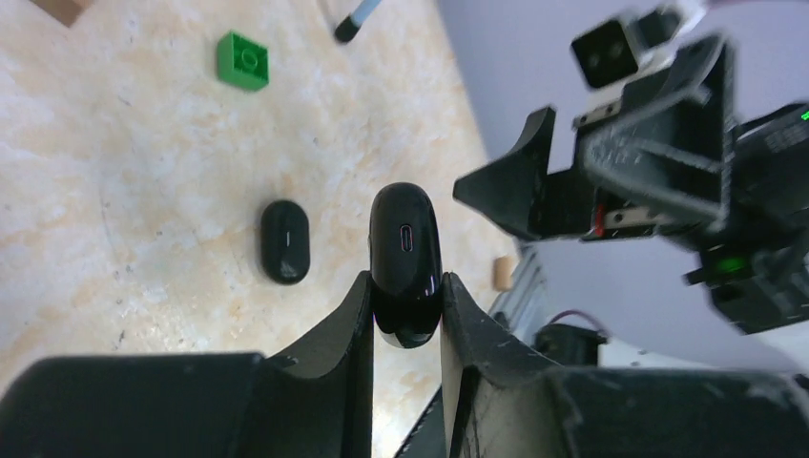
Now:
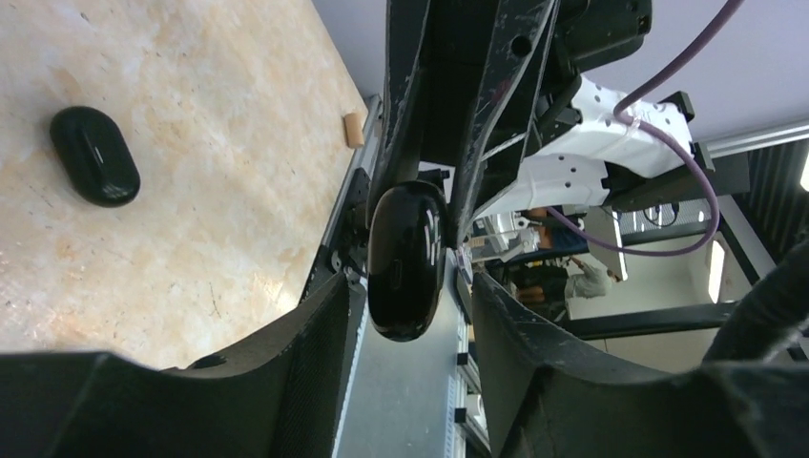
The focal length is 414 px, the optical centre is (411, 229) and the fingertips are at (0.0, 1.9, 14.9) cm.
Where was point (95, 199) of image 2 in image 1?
[272, 275]
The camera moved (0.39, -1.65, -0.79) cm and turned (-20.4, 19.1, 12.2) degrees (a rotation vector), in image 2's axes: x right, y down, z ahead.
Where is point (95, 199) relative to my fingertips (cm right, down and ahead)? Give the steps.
Same point in image 1: (272, 275)
Lens distortion: small
Without the rotation = (272, 275) rotated by (20.4, -19.1, -12.2) degrees = (88, 172)
Parallax in y = 172 - 199 = -27 px
Pixels from centre = 172 - 229 = -57 px
Depth = (focal length * move down - pixels from centre * move ahead) / parallax = (414 * (-1.65) - (-57) * (-0.79)) / (-27) = (-683.1 - 45.03) / (-27) = -728.13 / (-27) = 27.0 cm
Right of the camera: about -20.9 cm
Down from the camera: about -1.9 cm
From the fingertips = (right, down, depth) - fingertips = (-20.9, -1.9, 27.0) - (0.0, 1.9, 14.9) = (-20.9, -3.8, 12.1) cm
Would the fingertips close on that exact spot? no
